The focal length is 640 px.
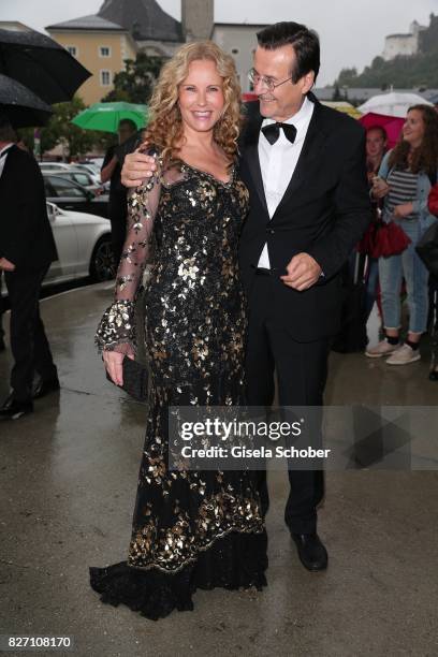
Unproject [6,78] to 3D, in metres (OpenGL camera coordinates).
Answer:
(-1.52, 1.79, -4.59)

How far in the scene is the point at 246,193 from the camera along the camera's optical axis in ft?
8.19

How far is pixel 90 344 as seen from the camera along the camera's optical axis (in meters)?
6.16

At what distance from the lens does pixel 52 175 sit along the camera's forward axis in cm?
1177

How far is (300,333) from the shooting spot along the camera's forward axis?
268 cm

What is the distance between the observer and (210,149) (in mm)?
2473

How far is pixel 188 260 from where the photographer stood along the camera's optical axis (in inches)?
92.4

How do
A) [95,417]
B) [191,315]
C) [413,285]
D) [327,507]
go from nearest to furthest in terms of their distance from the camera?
[191,315] → [327,507] → [95,417] → [413,285]

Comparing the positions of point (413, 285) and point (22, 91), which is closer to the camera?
point (22, 91)

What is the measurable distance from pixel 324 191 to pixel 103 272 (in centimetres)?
770

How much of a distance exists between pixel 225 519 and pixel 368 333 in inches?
172

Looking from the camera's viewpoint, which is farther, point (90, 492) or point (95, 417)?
point (95, 417)

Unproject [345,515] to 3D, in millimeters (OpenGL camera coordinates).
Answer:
(646, -960, -3277)

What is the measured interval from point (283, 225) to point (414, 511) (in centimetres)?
171

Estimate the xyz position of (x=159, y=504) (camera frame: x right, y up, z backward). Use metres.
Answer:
(-0.23, -0.69, -2.51)

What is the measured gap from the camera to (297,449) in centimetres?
293

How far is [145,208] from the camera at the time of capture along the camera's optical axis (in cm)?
227

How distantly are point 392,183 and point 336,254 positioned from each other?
10.8 feet

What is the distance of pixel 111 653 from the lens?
234 cm

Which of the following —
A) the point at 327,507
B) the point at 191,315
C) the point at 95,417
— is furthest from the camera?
the point at 95,417

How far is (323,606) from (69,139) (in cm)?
4584

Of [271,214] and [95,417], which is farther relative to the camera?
[95,417]

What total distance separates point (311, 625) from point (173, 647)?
0.55 m
